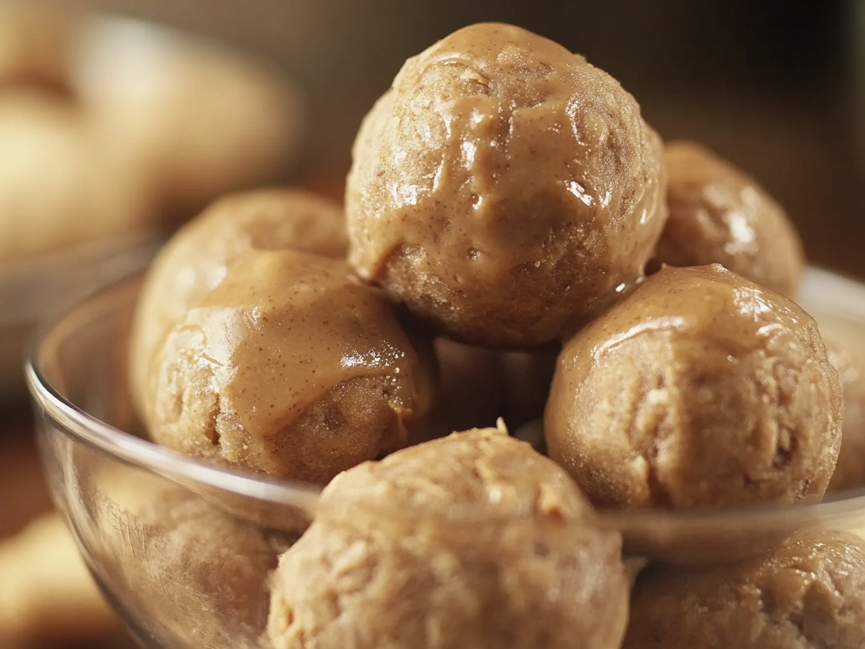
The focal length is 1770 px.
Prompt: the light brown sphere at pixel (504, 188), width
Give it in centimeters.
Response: 4 cm

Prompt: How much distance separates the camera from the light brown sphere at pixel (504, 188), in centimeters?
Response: 19 cm

